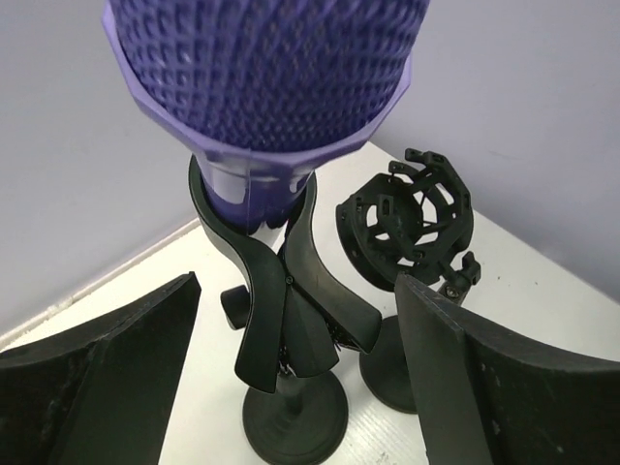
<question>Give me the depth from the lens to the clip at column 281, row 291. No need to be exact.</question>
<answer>Approximately 13cm.</answer>
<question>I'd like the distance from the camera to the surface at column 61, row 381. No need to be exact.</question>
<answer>Approximately 7cm.</answer>
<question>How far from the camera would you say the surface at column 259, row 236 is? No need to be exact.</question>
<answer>Approximately 14cm.</answer>
